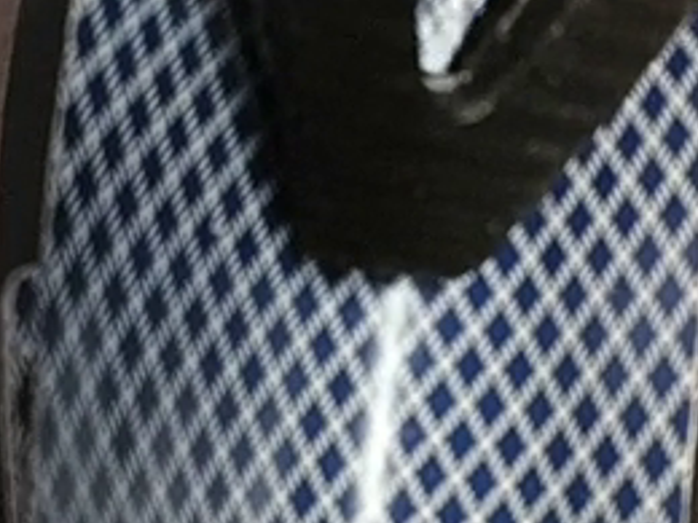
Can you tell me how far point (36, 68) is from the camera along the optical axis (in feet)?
1.287

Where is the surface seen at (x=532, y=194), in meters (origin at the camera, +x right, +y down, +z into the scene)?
(0.014, -0.005, 0.066)

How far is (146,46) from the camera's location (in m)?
0.064

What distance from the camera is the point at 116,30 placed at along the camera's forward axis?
2.50 inches

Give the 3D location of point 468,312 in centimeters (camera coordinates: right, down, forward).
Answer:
(0.9, 0.4, 6.5)

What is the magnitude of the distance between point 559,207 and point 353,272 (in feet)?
0.055

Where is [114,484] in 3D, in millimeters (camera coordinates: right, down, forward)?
(-16, 15, 60)

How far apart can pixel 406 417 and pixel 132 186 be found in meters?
0.025

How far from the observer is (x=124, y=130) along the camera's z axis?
0.205 feet

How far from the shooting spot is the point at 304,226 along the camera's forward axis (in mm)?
63

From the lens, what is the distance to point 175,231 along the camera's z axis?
0.062m

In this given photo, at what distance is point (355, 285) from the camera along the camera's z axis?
6.4 centimetres

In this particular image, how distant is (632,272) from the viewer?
6.6 cm

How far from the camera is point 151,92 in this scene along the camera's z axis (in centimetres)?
6.3

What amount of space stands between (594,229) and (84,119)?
39mm
